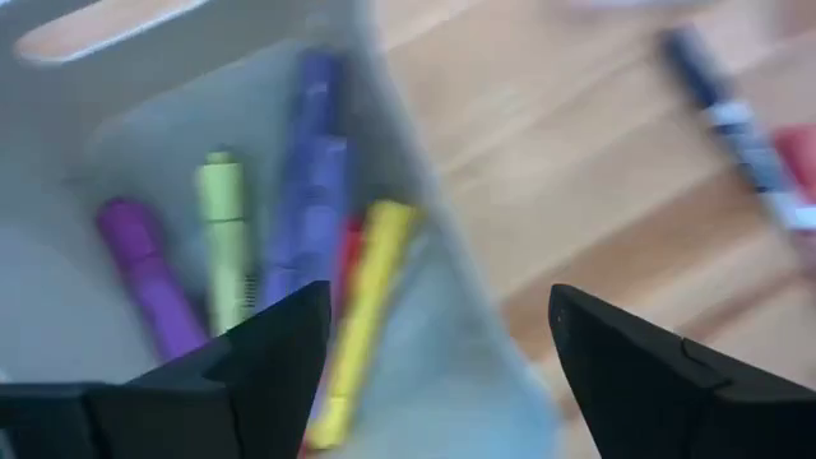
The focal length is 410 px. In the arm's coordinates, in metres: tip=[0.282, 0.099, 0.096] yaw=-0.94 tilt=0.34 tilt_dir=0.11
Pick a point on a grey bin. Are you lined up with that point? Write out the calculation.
Grey bin: at (117, 116)
Going straight down, the gripper lands at: (402, 264)
Gap right in the image: about -0.119 m
Gap up in the image: about 0.064 m
Image right, in the arm's axes = (cos(yaw), sin(yaw)) = (cos(-0.94), sin(-0.94)) = (0.590, -0.808)
Image up, in the arm's axes = (-sin(yaw), cos(yaw)) = (0.808, 0.590)
Move = gap right * image right + gap up * image up = -0.119 * (0.590, -0.808) + 0.064 * (0.808, 0.590) = (-0.018, 0.134) m
Target = tip + move = (0.282, 0.099) + (-0.018, 0.134) = (0.264, 0.233) m
Distance to move = sqrt((-0.018)^2 + 0.134^2) = 0.135 m
Lined up (within 0.02 m)? 0.135 >= 0.02, so no
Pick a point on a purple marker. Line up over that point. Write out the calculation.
Purple marker: at (125, 222)
Going straight down, the gripper lands at: (402, 264)
Gap right in the image: about -0.113 m
Gap up in the image: about 0.021 m
Image right, in the arm's axes = (cos(yaw), sin(yaw)) = (cos(-0.94), sin(-0.94)) = (0.590, -0.808)
Image up, in the arm's axes = (-sin(yaw), cos(yaw)) = (0.808, 0.590)
Move = gap right * image right + gap up * image up = -0.113 * (0.590, -0.808) + 0.021 * (0.808, 0.590) = (-0.050, 0.104) m
Target = tip + move = (0.282, 0.099) + (-0.050, 0.104) = (0.232, 0.203) m
Distance to move = sqrt((-0.050)^2 + 0.104^2) = 0.115 m
Lined up already (within 0.02 m)? 0.115 >= 0.02, so no
